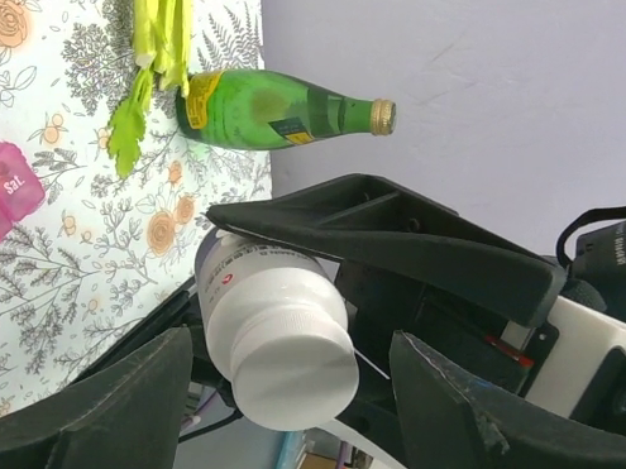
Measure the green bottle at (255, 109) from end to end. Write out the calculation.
Physical size: about 18.7 cm
Edge pixels: (177, 109), (395, 109)
Apparent size = 395 - 177 = 218 px
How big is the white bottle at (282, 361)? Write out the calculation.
Physical size: about 6.6 cm
Edge pixels: (259, 243), (296, 429)
Apparent size = sqrt((296 - 259)^2 + (429 - 243)^2) = 190 px
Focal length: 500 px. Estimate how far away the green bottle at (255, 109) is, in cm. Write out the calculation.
Depth = focal length * physical size / apparent size = 500 * 18.7 / 218 = 42.9 cm
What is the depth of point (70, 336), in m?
0.366
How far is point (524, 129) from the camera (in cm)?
54.0
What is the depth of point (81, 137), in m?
0.343
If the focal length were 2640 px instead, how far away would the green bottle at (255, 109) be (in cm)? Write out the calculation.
Depth = focal length * physical size / apparent size = 2640 * 18.7 / 218 = 226.5 cm
